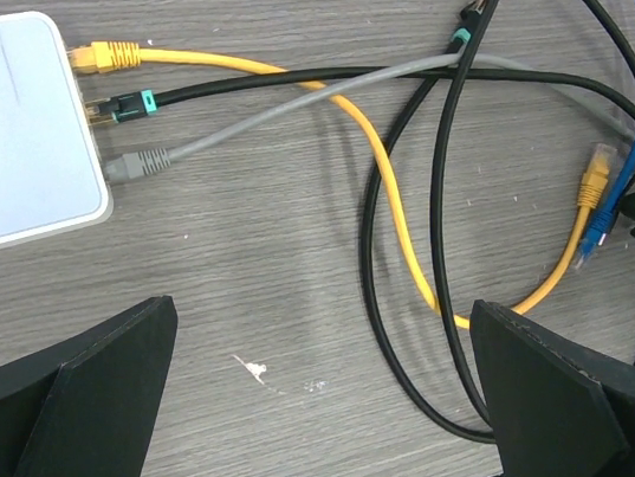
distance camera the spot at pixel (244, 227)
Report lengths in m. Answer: Approximately 0.288 m.
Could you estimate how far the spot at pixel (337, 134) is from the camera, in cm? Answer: Approximately 30.4 cm.
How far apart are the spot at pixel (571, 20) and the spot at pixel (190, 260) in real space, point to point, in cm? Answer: Approximately 30.3 cm.
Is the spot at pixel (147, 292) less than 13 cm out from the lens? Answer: No.
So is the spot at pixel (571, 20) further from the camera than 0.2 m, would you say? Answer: Yes.
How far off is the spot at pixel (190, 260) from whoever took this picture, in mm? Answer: Approximately 280 mm.
